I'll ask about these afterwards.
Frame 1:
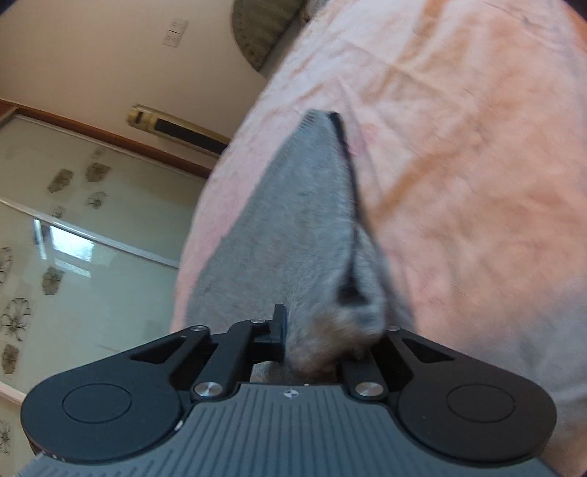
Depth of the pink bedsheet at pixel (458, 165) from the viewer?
10.6 centimeters
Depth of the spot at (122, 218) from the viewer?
115.5 centimeters
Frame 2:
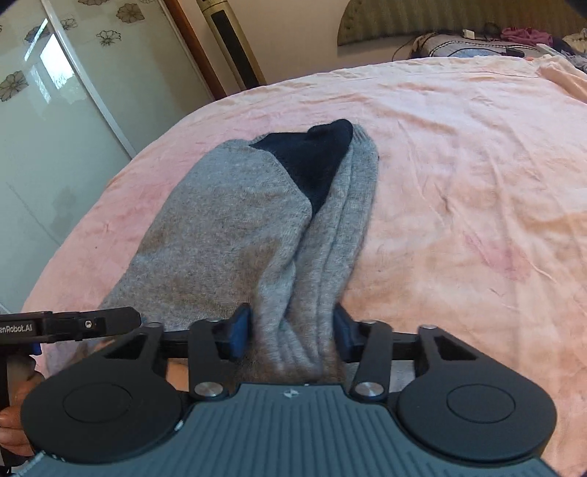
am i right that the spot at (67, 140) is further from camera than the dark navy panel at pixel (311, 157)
yes
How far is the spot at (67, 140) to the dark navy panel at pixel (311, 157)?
90.2 centimeters
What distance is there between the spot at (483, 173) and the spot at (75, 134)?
106.0 centimeters
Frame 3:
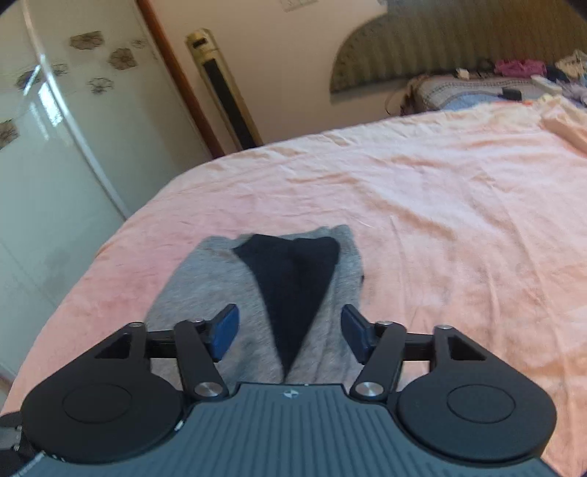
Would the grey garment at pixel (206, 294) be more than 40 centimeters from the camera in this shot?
no
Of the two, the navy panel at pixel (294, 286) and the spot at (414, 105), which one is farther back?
the spot at (414, 105)
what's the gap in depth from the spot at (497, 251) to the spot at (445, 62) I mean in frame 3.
70.7 centimeters
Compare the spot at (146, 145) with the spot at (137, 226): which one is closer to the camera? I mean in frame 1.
the spot at (137, 226)
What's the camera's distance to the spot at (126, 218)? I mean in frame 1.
117.2 centimeters
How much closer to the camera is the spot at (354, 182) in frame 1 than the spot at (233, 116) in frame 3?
96.8 centimeters
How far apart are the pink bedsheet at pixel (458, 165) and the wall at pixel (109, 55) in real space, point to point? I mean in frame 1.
177.3 centimeters
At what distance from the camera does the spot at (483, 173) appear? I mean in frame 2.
18.2 centimeters
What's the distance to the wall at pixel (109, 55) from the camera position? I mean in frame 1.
100.7 centimeters
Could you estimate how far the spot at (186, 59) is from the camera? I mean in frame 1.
113.4 centimeters
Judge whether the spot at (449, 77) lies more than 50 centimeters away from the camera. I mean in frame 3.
yes
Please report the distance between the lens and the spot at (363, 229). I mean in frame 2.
18.6 centimeters
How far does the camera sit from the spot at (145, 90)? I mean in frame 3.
106.0 centimeters
